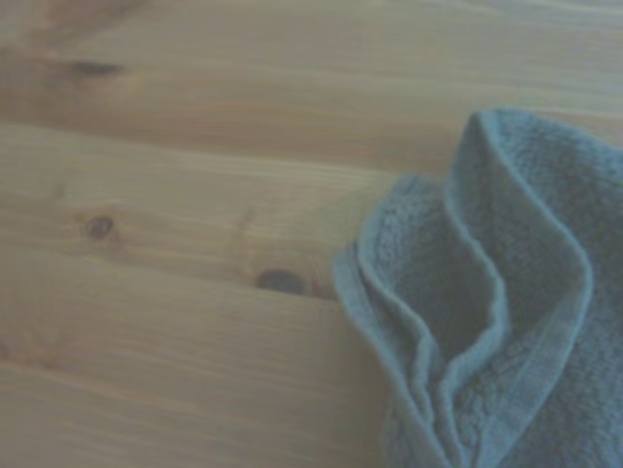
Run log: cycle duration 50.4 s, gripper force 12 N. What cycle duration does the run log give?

The cycle duration is 50.4 s.

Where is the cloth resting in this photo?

It is lying on a surface of wooden planks.

What's the range from the camera to point (210, 397)? In centimeters, please.

22.8 centimetres

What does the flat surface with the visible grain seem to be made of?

Light wood, possibly pine

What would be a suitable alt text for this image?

A slightly blurry close-up of a folded grey-blue towel on pale, knotty wood.

